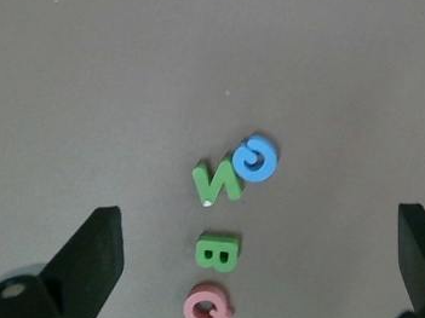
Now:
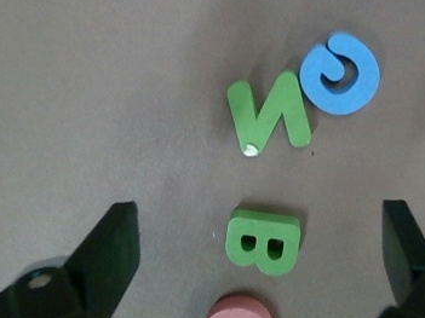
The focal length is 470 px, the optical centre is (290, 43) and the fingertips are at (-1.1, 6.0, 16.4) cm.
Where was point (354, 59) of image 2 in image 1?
[261, 152]
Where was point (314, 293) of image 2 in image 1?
[249, 281]
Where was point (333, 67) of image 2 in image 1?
[250, 156]
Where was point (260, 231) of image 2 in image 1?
[214, 247]
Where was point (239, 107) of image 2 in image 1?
[199, 179]
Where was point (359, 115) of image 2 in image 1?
[267, 182]
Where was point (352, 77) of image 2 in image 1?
[261, 162]
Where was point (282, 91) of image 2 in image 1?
[223, 170]
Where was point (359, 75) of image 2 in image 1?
[264, 161]
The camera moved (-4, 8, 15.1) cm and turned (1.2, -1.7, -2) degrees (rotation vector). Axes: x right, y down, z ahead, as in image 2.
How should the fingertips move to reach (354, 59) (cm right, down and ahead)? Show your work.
Match in image 1: (261, 152)
Lens distortion: small
With the camera's turn undone = (261, 152) rotated by (-1.2, 1.7, 2) degrees = (271, 161)
Disparity in y = 161 - 59 = 102 px
Pixels from centre = 161 - 43 = 118 px
Depth = (focal length * move down - pixels from centre * move ahead) / disparity = (470 * 8 - 118 * 15.1) / 102 = (3760 - 1781.8) / 102 = 1978.2 / 102 = 19.4 cm
Right of the camera = (x - centre x) * depth / focal length = (354 - 290) * 19.4 / 470 = 2.6 cm
Down from the camera = (y - centre y) * depth / focal length = (59 - 43) * 19.4 / 470 = 0.7 cm
Offset = (right, down, depth) - fingertips = (2.6, 0.7, 19.4) - (-1.1, 6.0, 16.4) = (3.7, -5.3, 3.0) cm
Between the fingers? no
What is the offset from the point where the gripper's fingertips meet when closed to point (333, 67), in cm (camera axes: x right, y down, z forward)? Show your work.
Match in image 1: (250, 156)
Lens distortion: small
With the camera's turn undone = (250, 156) rotated by (-1.2, 1.7, 2) degrees = (260, 165)
Disparity in y = 165 - 67 = 98 px
Pixels from centre = 165 - 43 = 122 px
Depth = (focal length * move down - pixels from centre * move ahead) / disparity = (470 * 8 - 122 * 15.1) / 98 = (3760 - 1842.2) / 98 = 1917.8 / 98 = 19.6 cm
Right of the camera = (x - centre x) * depth / focal length = (333 - 290) * 19.6 / 470 = 1.8 cm
Down from the camera = (y - centre y) * depth / focal length = (67 - 43) * 19.6 / 470 = 1.0 cm
Offset = (right, down, depth) - fingertips = (1.8, 1.0, 19.6) - (-1.1, 6.0, 16.4) = (2.9, -5.0, 3.2) cm
Between the fingers? no
